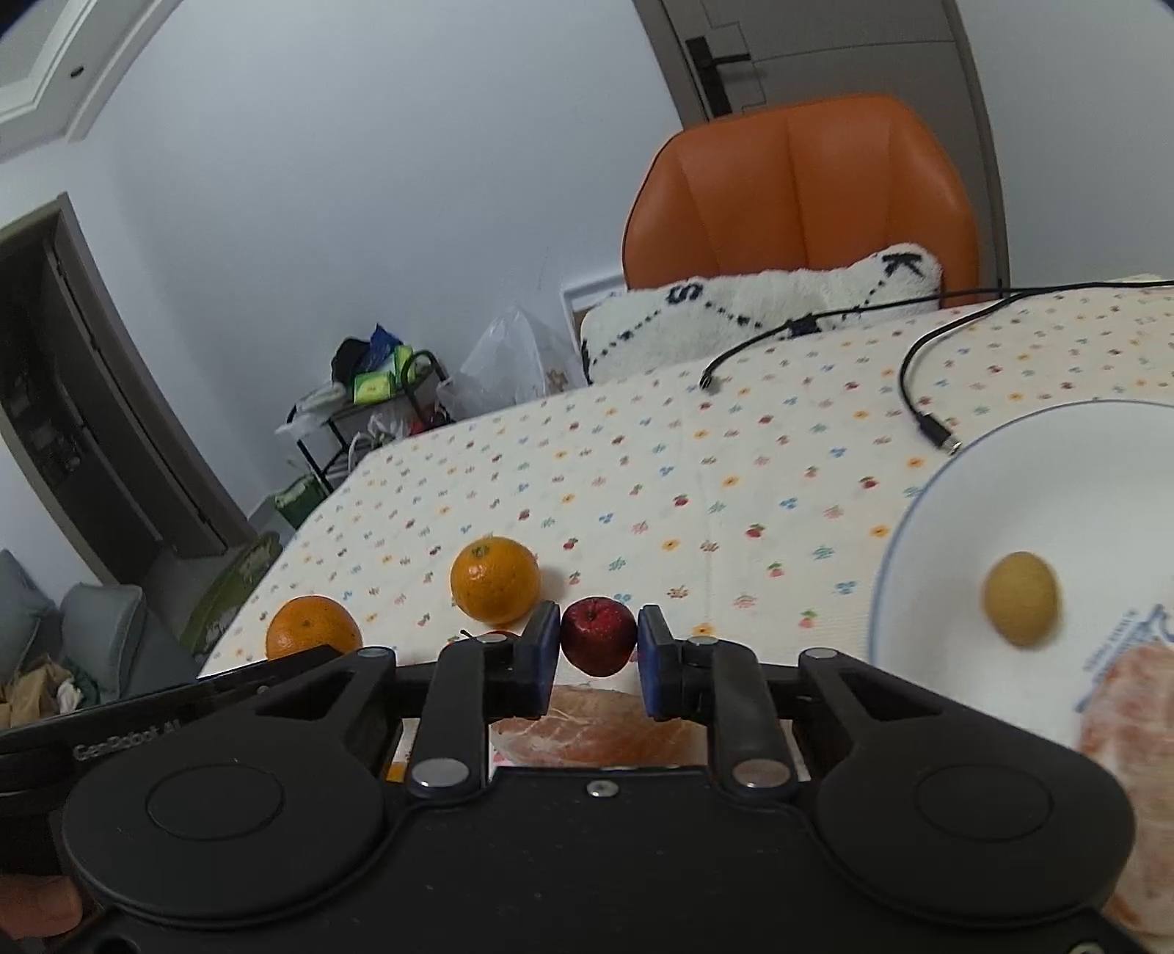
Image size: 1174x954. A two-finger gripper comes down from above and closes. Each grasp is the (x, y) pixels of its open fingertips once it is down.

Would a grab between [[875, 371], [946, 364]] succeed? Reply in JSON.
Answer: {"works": true}

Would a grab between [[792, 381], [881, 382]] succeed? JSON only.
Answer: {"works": false, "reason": "misses"}

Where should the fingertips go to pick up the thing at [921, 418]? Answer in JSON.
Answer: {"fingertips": [[889, 363], [935, 366]]}

